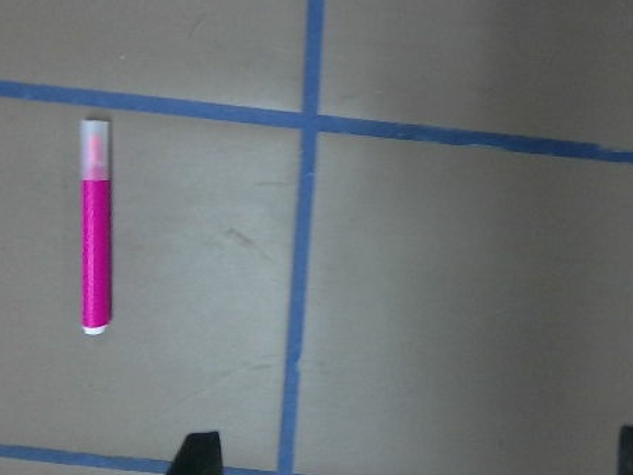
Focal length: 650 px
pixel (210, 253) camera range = 38 centimeters.
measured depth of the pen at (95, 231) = 39 centimeters.
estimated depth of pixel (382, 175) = 37 centimeters.
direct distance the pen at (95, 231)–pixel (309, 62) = 16 centimeters.
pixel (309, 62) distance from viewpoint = 36 centimeters.
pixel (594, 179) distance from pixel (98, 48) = 29 centimeters.
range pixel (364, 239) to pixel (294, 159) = 6 centimeters.
